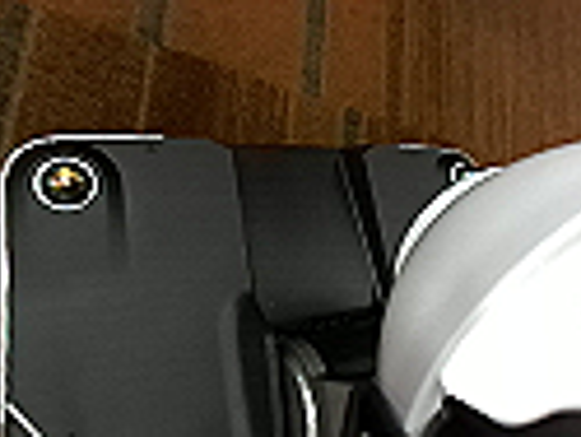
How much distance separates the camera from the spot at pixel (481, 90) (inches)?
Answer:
Somewhere near 43.2 inches.
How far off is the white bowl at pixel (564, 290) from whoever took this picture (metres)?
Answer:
Around 0.138 metres.
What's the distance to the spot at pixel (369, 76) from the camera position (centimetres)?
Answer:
Maybe 95.6 centimetres.
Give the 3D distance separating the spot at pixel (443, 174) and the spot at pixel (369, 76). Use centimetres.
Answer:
It comes to 40.9 centimetres.
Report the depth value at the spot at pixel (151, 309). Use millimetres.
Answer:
Approximately 449 millimetres.
